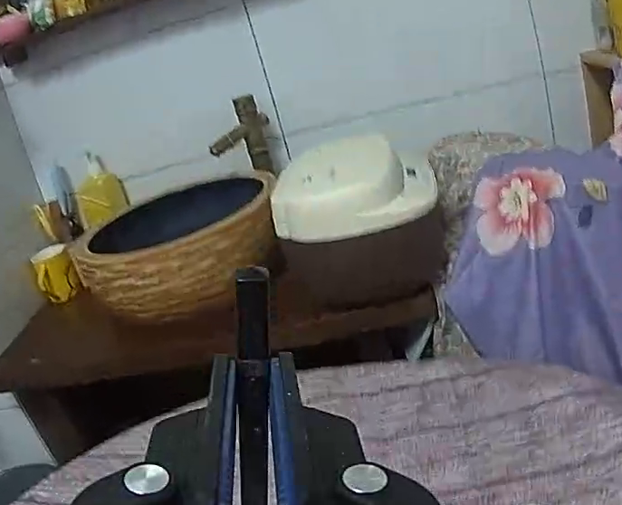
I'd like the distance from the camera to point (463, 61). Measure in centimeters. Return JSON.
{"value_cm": 111.2}
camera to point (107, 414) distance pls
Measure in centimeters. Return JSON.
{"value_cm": 104.5}
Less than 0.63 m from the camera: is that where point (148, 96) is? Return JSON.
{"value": false}
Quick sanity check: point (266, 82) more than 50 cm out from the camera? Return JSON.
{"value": true}
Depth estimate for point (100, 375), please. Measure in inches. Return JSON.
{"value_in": 33.4}
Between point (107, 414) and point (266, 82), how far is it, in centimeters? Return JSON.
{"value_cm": 76.5}
